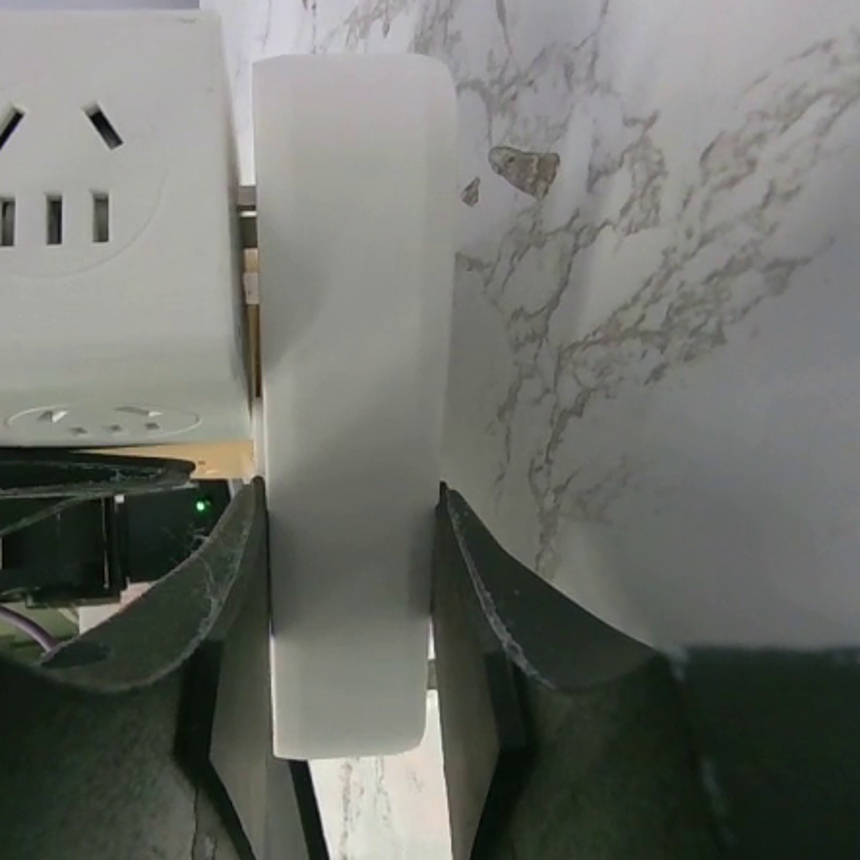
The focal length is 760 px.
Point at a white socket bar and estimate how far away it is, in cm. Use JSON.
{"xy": [351, 279], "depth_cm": 10.9}
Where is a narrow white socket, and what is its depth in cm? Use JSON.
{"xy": [351, 318], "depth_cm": 11.1}
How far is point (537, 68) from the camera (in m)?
0.141
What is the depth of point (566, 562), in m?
0.140
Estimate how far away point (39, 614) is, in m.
0.496
